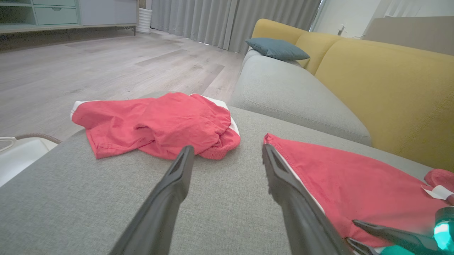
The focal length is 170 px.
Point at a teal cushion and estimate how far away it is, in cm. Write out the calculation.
Pixel: (276, 49)
Opposite edges: (246, 40), (308, 58)
Size in pixels = √((308 − 246)² + (58 − 40)²) = 65 px
True size ≈ 63.6 cm
Distance = focal length × true size ÷ size in pixels = 170 × 63.6 ÷ 65 = 166.3 cm
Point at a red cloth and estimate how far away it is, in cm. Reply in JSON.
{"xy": [153, 125], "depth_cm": 23.4}
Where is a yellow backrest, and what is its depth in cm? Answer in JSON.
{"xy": [390, 80], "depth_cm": 69.4}
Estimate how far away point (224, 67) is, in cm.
224.1
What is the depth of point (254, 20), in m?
3.156
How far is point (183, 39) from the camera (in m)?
3.251
